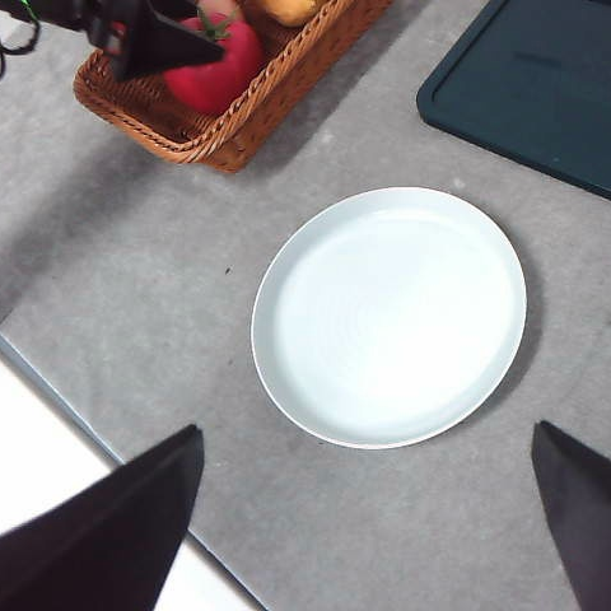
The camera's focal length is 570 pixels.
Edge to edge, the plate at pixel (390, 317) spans 7.3 in.
